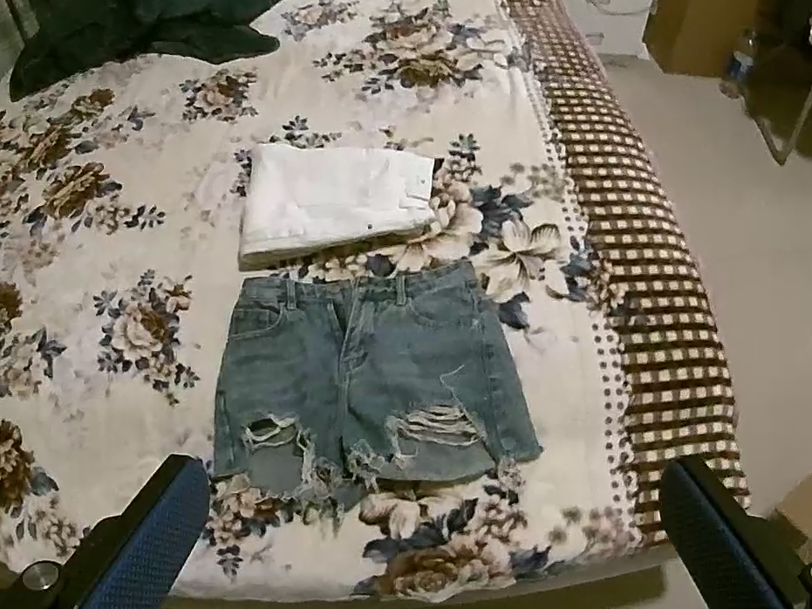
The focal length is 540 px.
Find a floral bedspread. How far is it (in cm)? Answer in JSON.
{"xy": [96, 194], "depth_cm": 100.5}
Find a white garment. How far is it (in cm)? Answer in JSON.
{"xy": [309, 198], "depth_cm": 92.3}
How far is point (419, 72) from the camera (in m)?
1.18
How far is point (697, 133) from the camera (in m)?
1.89
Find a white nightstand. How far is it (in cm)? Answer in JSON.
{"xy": [610, 1], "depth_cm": 178.3}
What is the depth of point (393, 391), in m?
0.78
